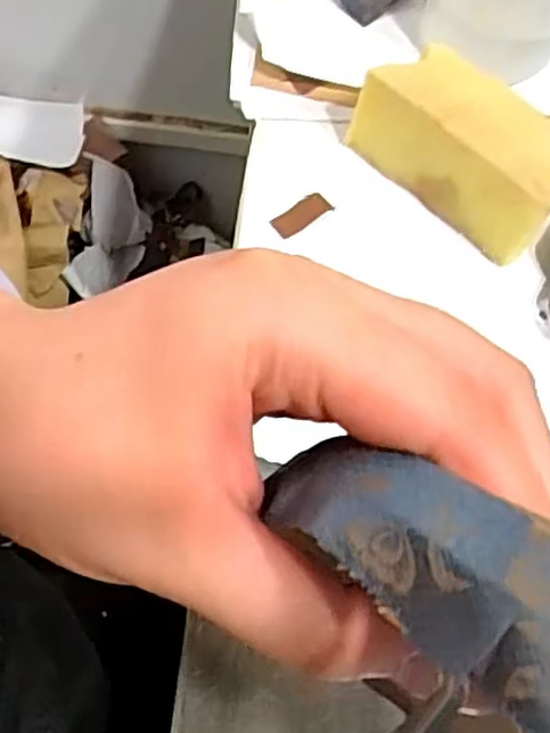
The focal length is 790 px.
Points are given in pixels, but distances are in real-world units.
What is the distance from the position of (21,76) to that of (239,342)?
78.5cm

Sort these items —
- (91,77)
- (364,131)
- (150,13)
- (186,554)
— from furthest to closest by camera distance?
(91,77)
(150,13)
(364,131)
(186,554)

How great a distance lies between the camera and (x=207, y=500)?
150 mm

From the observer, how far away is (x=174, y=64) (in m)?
0.803

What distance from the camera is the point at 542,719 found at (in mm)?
108

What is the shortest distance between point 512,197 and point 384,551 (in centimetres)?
28.7

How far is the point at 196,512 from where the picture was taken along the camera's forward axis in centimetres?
15.0

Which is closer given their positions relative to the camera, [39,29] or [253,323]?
[253,323]

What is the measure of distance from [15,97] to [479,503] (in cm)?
82.8

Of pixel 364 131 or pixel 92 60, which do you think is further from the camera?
pixel 92 60

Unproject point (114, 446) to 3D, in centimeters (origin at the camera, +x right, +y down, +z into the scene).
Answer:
(-3.1, 1.6, 14.9)

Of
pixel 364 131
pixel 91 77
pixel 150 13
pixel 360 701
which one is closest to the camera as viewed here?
pixel 360 701

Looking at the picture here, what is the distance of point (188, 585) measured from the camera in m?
0.152

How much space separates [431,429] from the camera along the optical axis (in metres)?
0.140

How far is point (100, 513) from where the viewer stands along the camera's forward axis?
152mm

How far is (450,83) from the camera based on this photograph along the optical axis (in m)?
0.402

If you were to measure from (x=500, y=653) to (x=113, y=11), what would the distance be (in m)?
0.758

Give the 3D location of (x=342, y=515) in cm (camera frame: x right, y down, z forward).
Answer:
(1.2, 2.7, 14.1)

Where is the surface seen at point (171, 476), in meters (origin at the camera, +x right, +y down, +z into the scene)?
(-0.020, 0.021, 0.149)

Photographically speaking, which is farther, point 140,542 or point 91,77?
point 91,77

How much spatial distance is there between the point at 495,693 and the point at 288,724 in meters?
0.203

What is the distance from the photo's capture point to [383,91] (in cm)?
40.5

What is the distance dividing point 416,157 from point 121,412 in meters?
0.300
